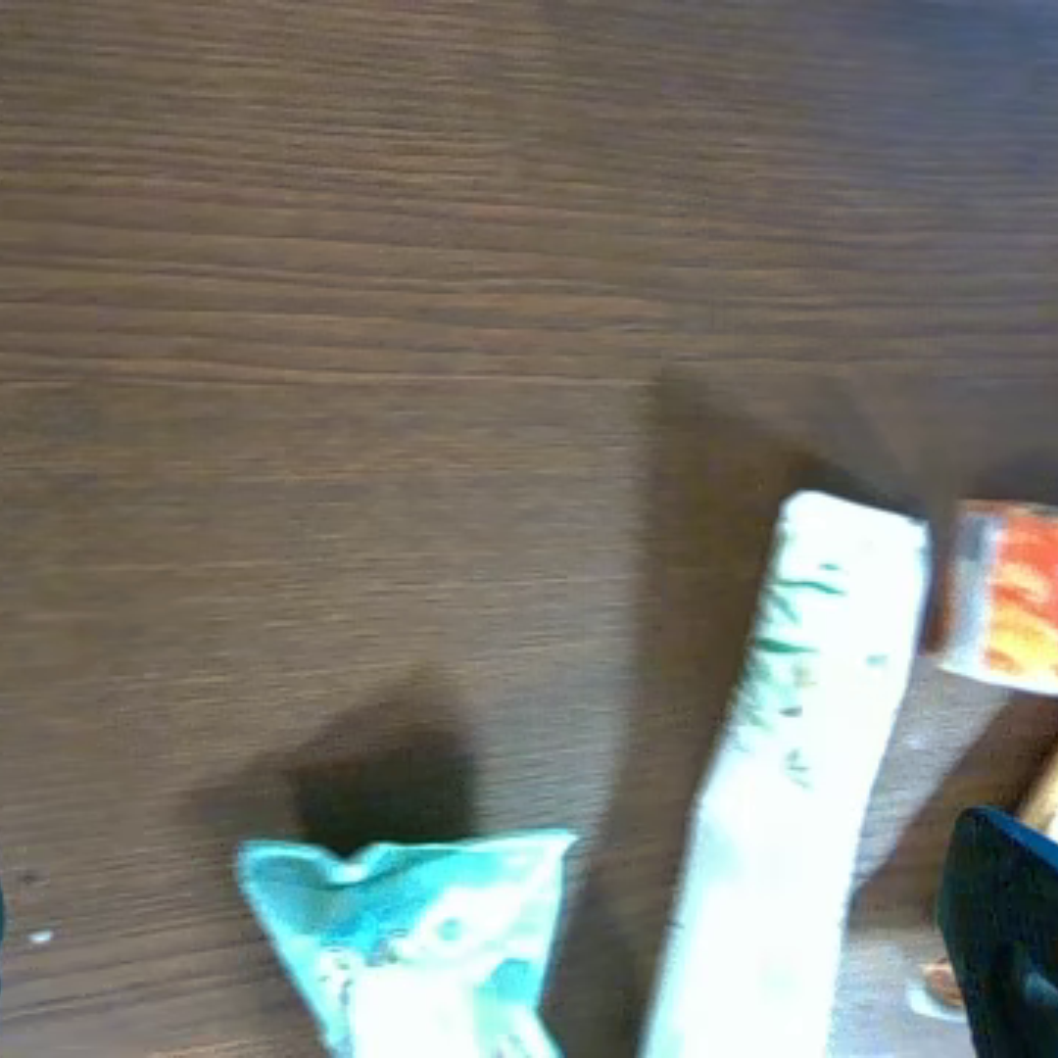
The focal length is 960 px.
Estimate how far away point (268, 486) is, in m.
0.24
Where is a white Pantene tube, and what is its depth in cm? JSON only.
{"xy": [756, 927], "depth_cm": 25.6}
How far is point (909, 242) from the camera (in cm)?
27.3
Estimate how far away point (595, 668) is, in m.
0.27
